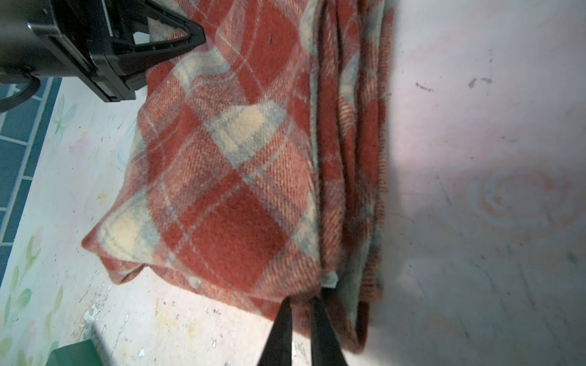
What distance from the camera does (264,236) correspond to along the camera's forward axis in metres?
0.101

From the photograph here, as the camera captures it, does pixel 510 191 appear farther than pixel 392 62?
No

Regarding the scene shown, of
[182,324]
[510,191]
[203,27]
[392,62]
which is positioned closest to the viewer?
[510,191]

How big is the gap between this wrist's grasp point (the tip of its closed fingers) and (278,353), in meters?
0.031

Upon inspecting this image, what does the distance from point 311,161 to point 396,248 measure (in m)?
0.061

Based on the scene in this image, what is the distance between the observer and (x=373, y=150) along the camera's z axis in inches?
4.54

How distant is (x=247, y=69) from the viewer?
0.155 m

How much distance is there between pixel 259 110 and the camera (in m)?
0.136

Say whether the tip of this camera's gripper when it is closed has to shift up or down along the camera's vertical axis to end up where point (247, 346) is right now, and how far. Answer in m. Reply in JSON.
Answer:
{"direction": "down", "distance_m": 0.046}

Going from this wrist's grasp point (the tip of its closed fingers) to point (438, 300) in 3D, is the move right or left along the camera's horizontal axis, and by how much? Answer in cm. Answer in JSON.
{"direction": "right", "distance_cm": 6.7}

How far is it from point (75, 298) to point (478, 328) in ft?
1.243

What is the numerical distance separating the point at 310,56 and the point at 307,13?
0.102 ft

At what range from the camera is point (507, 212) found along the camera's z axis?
9.2cm

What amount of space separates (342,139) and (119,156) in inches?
11.25

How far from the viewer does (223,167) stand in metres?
0.124

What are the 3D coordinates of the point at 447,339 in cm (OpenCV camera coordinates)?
(6.7, 6.3, 9.3)

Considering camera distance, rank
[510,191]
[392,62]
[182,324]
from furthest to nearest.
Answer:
[182,324], [392,62], [510,191]

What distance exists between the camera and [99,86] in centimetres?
18.7

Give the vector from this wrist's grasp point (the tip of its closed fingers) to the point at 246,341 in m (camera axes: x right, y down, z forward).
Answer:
(-0.032, 0.043, 0.040)

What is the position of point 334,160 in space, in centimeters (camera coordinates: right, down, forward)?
(1.9, -1.4, 10.5)

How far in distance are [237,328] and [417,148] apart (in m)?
0.154

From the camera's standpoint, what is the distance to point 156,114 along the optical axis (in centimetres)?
17.3

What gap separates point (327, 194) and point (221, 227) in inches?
2.23

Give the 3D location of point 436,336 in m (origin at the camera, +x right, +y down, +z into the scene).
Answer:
(0.064, 0.063, 0.094)

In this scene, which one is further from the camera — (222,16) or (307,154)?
(222,16)

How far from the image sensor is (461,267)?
95 millimetres
